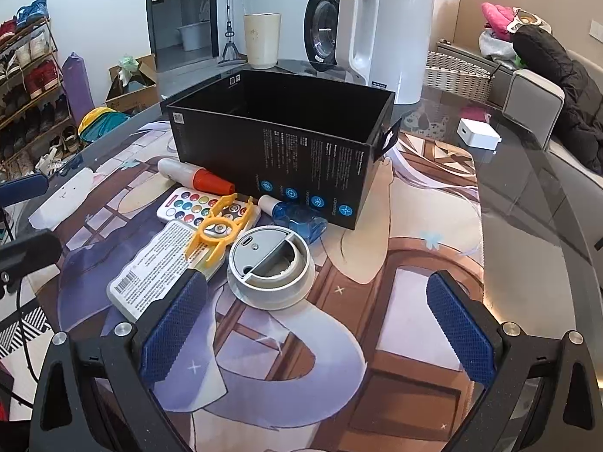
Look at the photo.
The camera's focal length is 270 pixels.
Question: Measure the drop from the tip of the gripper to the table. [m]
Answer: Approximately 0.04 meters

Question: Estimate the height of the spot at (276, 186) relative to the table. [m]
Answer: Approximately 0.02 meters

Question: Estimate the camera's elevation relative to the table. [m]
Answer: Approximately 0.15 meters

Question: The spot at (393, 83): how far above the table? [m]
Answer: Approximately 0.04 meters

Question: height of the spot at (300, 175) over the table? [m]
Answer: Approximately 0.04 meters

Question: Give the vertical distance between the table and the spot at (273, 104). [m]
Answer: Approximately 0.04 meters

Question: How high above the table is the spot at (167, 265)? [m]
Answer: Approximately 0.02 meters

